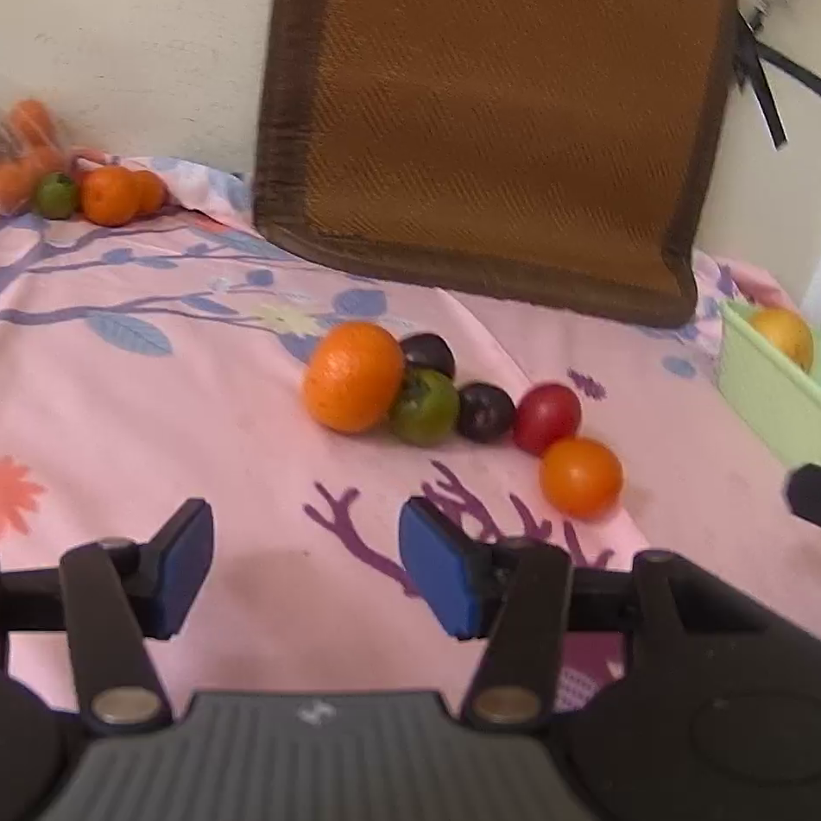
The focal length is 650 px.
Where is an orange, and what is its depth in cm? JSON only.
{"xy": [355, 371], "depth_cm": 22.3}
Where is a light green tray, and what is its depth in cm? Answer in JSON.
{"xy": [797, 410], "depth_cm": 29.0}
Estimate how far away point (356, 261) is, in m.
0.404
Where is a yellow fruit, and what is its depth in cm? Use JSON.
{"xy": [782, 328], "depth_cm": 33.1}
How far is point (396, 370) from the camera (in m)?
0.229
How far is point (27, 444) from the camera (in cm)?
19.3
